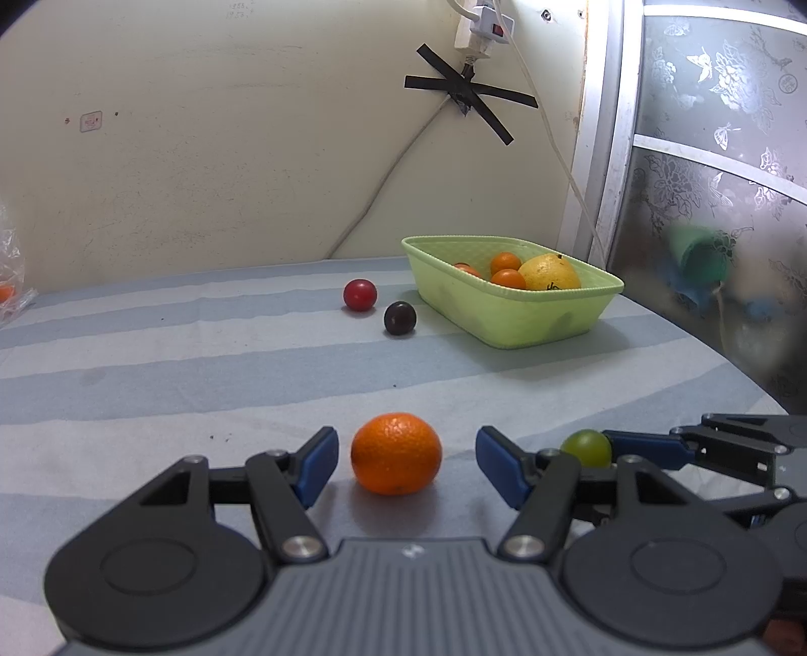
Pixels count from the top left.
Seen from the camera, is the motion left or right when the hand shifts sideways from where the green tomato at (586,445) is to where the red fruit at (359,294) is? Left.
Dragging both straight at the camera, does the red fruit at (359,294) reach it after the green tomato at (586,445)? Yes.
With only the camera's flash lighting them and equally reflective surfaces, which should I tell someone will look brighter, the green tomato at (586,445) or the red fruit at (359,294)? The green tomato.
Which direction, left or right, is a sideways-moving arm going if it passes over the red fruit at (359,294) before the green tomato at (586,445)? Right.
